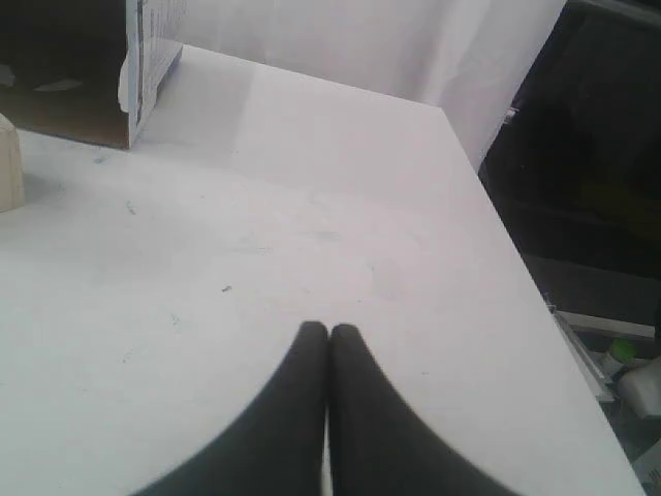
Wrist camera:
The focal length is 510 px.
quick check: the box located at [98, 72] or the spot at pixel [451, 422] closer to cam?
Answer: The spot at pixel [451, 422]
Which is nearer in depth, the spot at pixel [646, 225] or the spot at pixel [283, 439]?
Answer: The spot at pixel [283, 439]
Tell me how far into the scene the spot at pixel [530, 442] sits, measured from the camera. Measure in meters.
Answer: 0.318 meters
